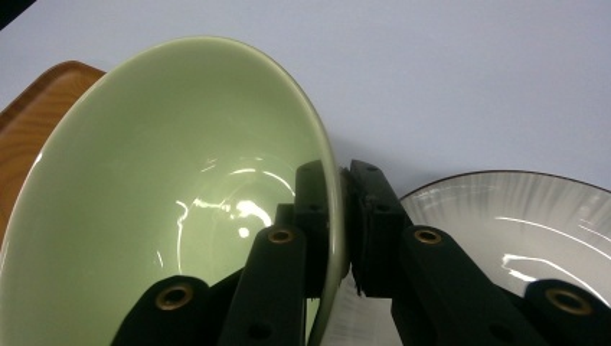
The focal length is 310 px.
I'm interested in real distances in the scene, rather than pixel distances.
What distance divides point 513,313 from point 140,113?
172 millimetres

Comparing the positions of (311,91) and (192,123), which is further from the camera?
(311,91)

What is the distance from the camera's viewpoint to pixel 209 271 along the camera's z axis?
0.572 ft

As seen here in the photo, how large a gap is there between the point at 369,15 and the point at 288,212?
267mm

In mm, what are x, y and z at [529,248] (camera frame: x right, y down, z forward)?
(120, 41, 166)

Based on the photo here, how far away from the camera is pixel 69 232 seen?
0.504 ft

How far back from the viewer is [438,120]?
224 mm

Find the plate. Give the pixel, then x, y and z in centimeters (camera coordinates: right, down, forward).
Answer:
(519, 222), at (11.6, 2.7, 16.9)

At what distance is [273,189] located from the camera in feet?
0.57

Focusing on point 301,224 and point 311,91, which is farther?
point 311,91

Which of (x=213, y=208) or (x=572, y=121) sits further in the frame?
(x=572, y=121)

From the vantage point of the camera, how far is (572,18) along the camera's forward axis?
0.789 feet

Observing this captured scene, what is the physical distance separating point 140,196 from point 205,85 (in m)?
0.08

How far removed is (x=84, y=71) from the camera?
337mm

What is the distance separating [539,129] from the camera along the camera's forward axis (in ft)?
0.67

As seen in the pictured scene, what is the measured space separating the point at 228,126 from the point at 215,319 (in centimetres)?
12.3

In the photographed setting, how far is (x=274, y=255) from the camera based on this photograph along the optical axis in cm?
6.6

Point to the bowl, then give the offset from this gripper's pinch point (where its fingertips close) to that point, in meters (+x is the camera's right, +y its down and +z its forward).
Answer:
(180, 195), offset (-0.081, 0.007, 0.070)

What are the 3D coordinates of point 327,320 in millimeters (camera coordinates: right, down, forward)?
(5, 34, 71)
